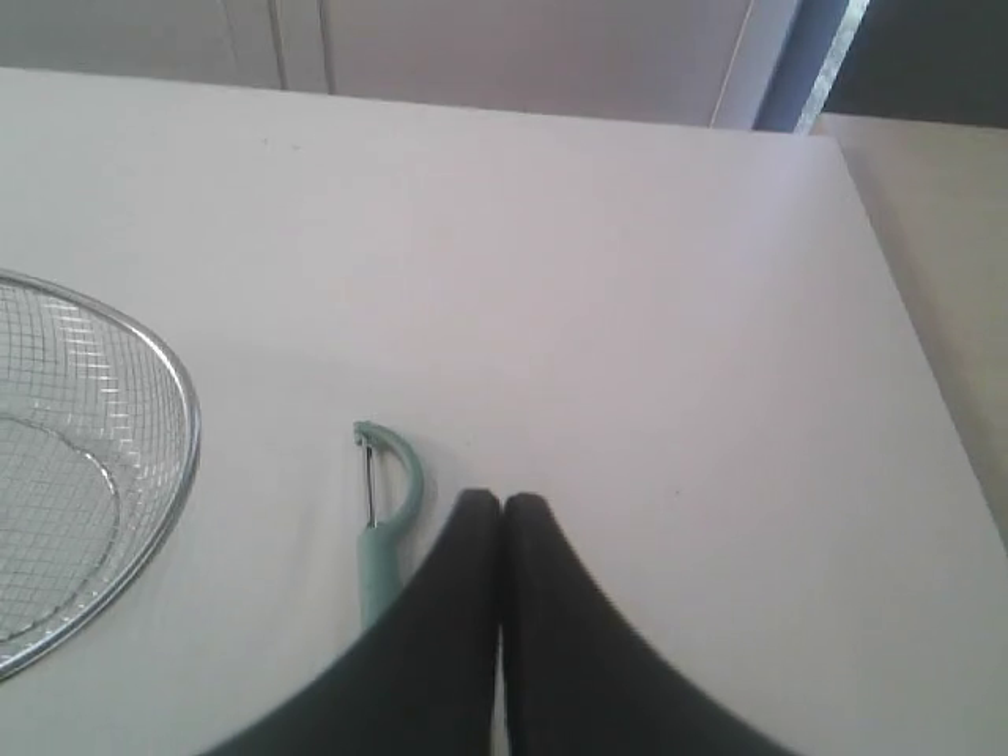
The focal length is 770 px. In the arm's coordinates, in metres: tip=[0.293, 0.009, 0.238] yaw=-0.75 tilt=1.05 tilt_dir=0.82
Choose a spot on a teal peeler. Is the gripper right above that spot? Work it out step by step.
Teal peeler: pixel (380, 575)
Spot straight below the gripper: below the image
Gap right in the image ≈ -0.047 m
Gap up in the image ≈ 0.090 m
Image right, in the arm's axes = (cos(yaw), sin(yaw)) = (cos(-0.75), sin(-0.75)) = (0.732, -0.682)
Image up, in the arm's axes = (-sin(yaw), cos(yaw)) = (0.682, 0.732)
Move = gap right · image right + gap up · image up = -0.047 · (0.732, -0.682) + 0.090 · (0.682, 0.732) = (0.027, 0.098) m
Target = tip + move = (0.293, 0.009) + (0.027, 0.098) = (0.320, 0.107) m
Distance to move = √(0.027² + 0.098²) = 0.102 m
Lined up (within 0.02 m)? 0.102 ≥ 0.02, so no
